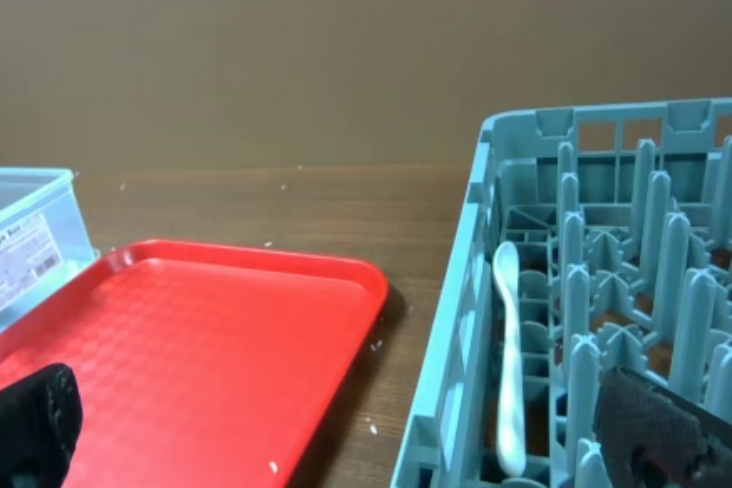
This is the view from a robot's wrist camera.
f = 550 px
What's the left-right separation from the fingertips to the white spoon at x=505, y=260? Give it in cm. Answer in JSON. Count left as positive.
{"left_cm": -11}
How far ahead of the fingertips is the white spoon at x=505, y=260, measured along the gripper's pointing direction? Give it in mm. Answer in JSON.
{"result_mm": 228}
